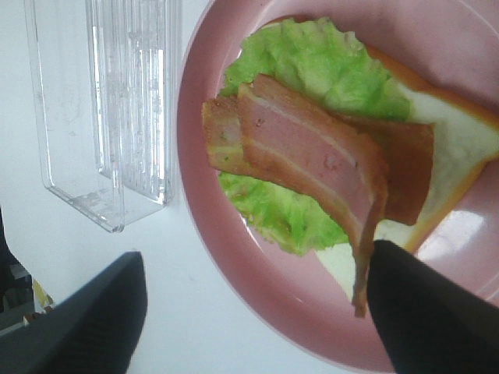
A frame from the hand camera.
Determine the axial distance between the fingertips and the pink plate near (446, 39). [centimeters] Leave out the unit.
7.0
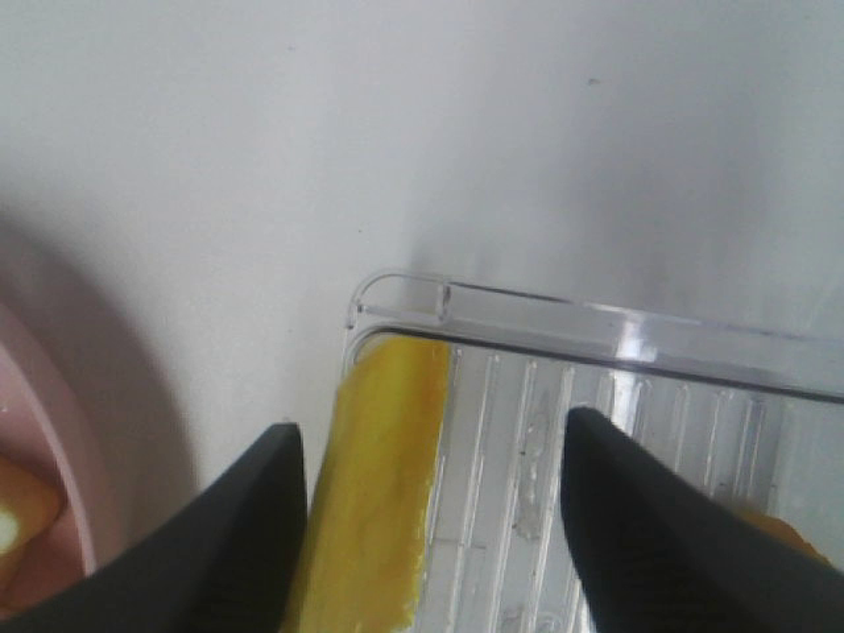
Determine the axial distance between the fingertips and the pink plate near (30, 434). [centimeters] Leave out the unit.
5.7
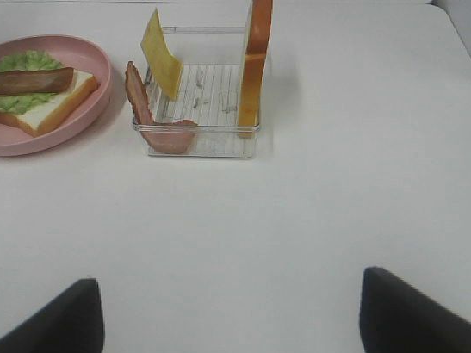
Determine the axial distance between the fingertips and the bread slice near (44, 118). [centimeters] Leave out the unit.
38.0
